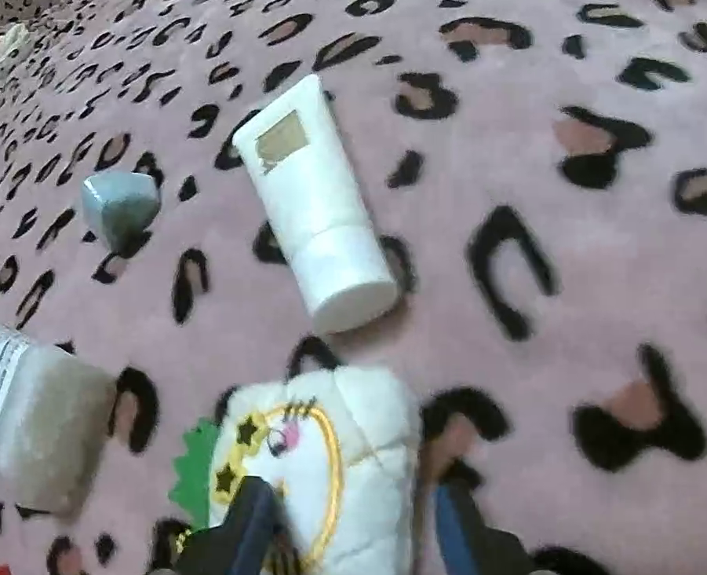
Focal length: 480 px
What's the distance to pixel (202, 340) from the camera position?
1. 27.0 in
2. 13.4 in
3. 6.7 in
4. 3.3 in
3
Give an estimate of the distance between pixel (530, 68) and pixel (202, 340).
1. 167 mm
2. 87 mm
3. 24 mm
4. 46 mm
1
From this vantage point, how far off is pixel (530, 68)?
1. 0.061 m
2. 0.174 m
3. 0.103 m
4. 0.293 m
2
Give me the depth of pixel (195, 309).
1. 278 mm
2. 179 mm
2
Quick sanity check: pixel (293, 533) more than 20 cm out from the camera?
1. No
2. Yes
1
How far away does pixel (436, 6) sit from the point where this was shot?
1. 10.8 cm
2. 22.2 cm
2
